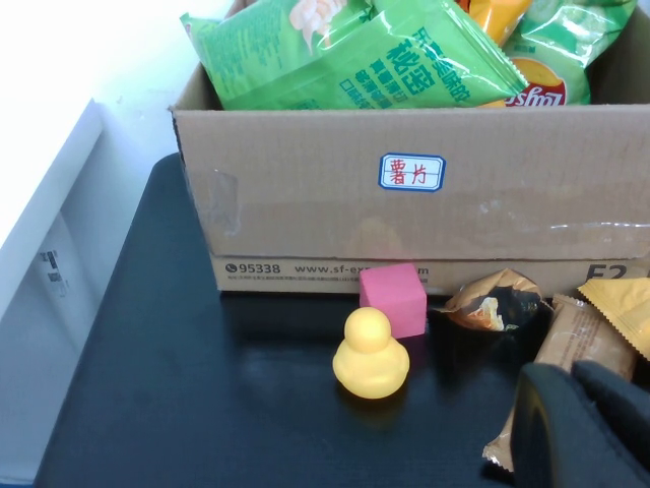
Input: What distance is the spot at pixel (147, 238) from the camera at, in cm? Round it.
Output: 51 cm
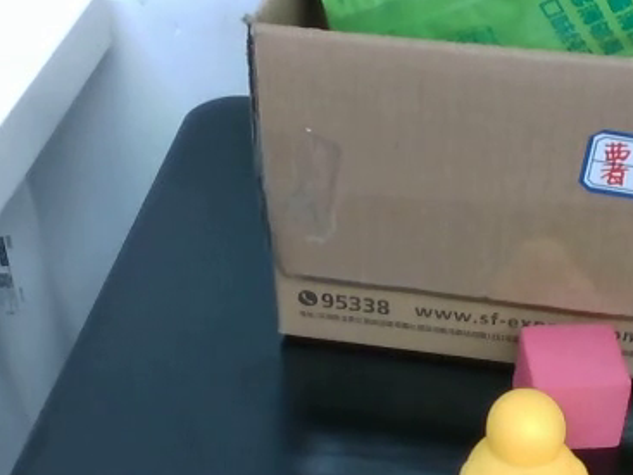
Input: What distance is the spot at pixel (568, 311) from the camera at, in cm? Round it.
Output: 40 cm
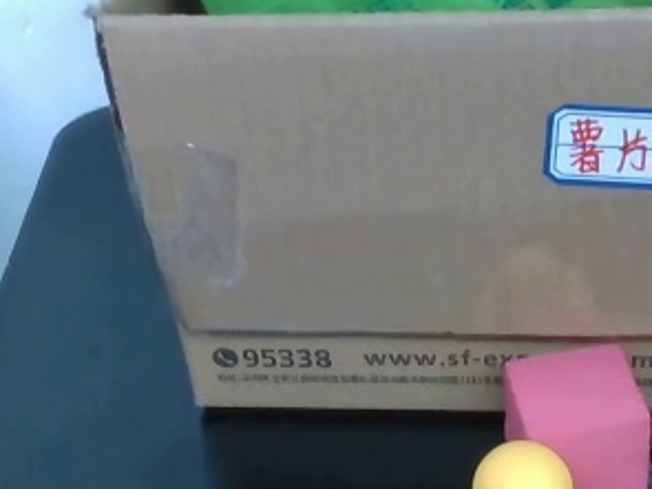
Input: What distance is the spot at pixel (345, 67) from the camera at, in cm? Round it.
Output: 35 cm
